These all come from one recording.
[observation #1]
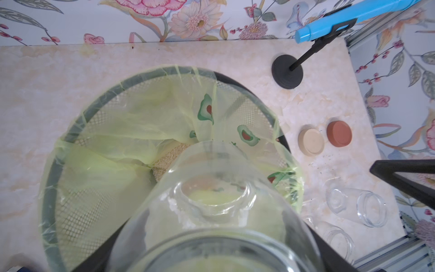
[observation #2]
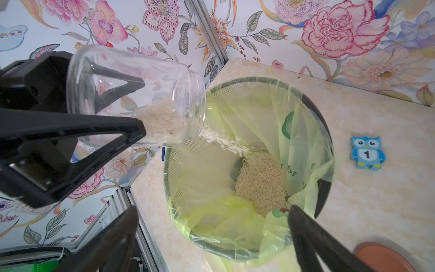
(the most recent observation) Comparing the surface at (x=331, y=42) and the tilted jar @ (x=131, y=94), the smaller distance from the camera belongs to the tilted jar @ (x=131, y=94).
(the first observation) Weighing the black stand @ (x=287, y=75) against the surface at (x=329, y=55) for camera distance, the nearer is the black stand @ (x=287, y=75).
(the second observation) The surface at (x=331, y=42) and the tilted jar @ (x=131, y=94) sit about 18.1 inches from each other.
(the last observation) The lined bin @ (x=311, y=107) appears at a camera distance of 7.2 inches.
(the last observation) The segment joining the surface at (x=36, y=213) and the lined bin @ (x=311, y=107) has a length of 33.3 inches.
